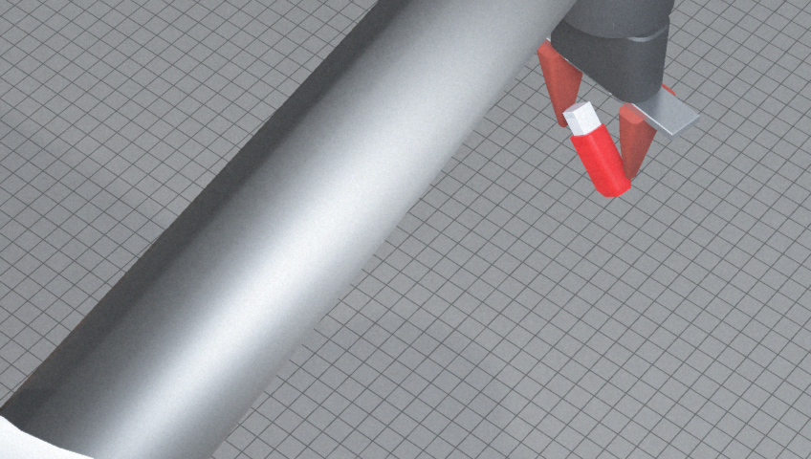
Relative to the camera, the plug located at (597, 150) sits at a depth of 4.3 feet.
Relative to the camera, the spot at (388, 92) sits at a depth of 2.9 feet.
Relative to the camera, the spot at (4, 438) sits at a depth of 2.4 feet.
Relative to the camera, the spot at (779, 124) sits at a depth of 8.2 feet.
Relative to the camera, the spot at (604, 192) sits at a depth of 4.3 feet.
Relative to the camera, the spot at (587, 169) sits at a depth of 4.3 feet.
